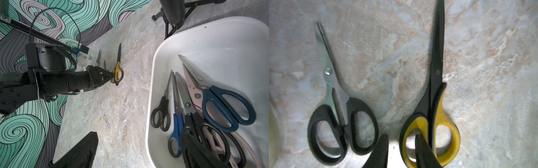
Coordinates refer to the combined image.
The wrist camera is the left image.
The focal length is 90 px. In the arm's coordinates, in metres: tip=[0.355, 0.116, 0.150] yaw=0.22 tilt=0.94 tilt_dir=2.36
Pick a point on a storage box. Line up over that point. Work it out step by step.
Storage box: at (218, 43)
Spot straight below the gripper: (174, 125)
Offset right in the image ≈ 0.095 m
Offset up in the image ≈ 0.139 m
Image right, in the arm's axes = (cos(yaw), sin(yaw)) = (cos(0.22), sin(0.22)) = (0.976, 0.218)
Image up, in the arm's axes = (-sin(yaw), cos(yaw)) = (-0.218, 0.976)
Move = offset right · image right + offset up · image up = 0.095 · (0.976, 0.218) + 0.139 · (-0.218, 0.976) = (0.062, 0.156) m
Target = tip + move = (0.355, 0.116) + (0.062, 0.156) = (0.417, 0.272) m
Distance to move = √(0.062² + 0.156²) = 0.168 m
Already lined up (within 0.02 m)? 0.168 ≥ 0.02, so no
